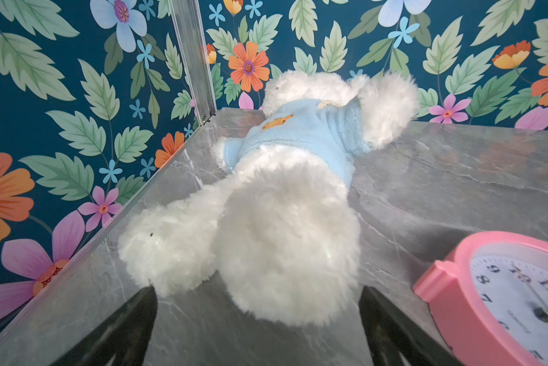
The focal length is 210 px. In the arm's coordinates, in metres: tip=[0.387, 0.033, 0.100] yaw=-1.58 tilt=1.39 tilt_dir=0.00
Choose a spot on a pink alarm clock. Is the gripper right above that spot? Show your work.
Pink alarm clock: at (497, 293)
Going straight down, the gripper lands at: (267, 360)
Error right in the picture ≈ 0.150 m
Error up in the picture ≈ 0.019 m
Picture right, in the arm's axes = (cos(yaw), sin(yaw)) = (cos(-1.58), sin(-1.58)) = (-0.009, -1.000)
Picture up, in the arm's axes = (-sin(yaw), cos(yaw)) = (1.000, -0.009)
Move = error right · picture right + error up · picture up = 0.150 · (-0.009, -1.000) + 0.019 · (1.000, -0.009) = (0.018, -0.150) m
New position = tip + move = (0.387, 0.033) + (0.018, -0.150) = (0.405, -0.117) m
Length of the move = √(0.018² + (-0.150)²) = 0.151 m
Lined up (within 0.02 m)? 0.151 ≥ 0.02, so no
